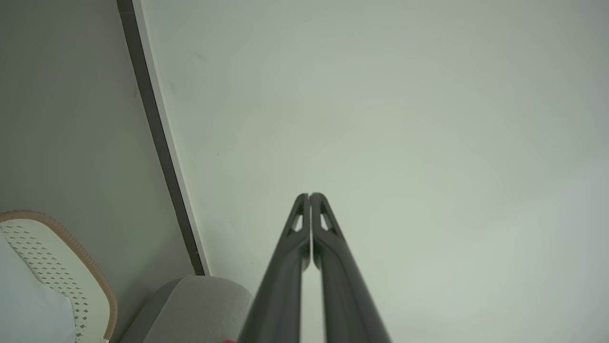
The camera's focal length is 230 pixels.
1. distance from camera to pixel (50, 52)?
0.354 m
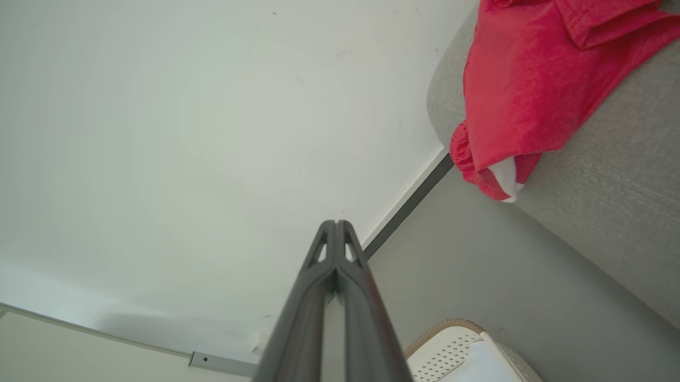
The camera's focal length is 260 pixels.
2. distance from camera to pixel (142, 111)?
0.591 m
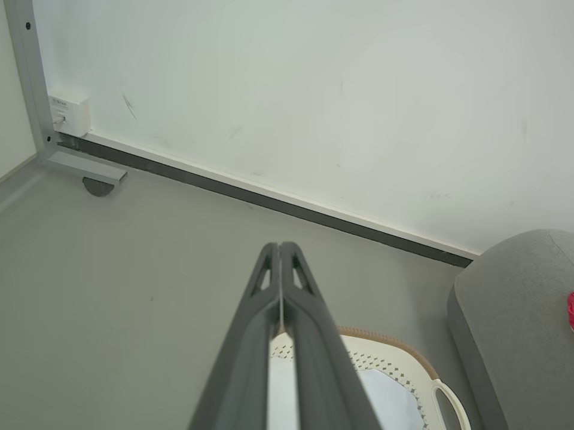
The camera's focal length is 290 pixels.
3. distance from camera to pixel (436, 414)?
0.422 m
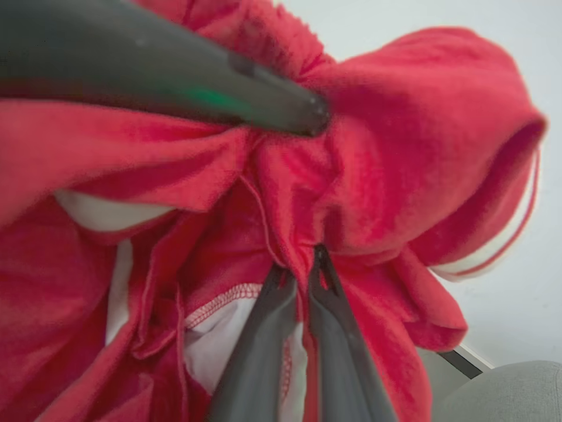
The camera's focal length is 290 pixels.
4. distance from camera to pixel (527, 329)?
0.547 m
